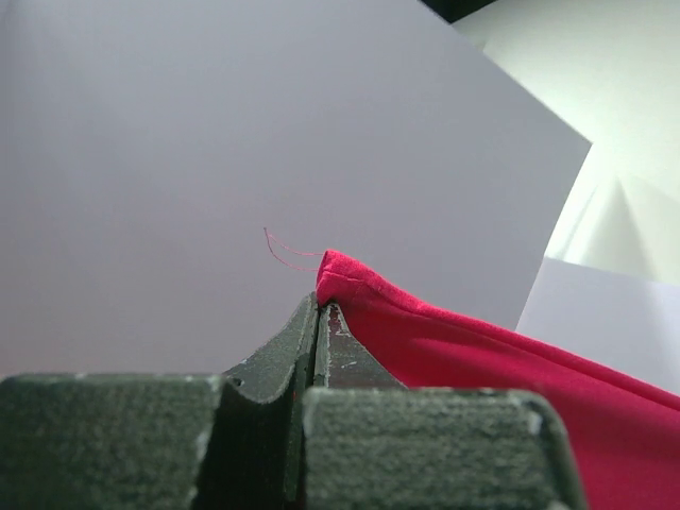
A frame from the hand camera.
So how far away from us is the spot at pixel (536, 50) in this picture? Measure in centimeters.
approx. 160.3 centimeters
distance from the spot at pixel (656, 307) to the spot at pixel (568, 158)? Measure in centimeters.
approx. 35.9 centimeters
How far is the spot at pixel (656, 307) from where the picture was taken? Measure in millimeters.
approx. 857 millimeters
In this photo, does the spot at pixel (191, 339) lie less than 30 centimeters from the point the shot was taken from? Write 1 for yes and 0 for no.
0
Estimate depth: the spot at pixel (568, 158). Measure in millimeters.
approx. 882 millimeters
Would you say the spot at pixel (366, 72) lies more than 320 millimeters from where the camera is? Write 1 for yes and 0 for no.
1
